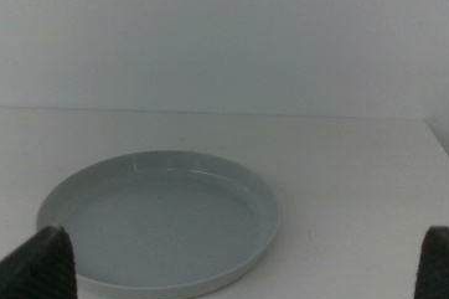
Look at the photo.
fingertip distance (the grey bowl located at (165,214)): 0.35m
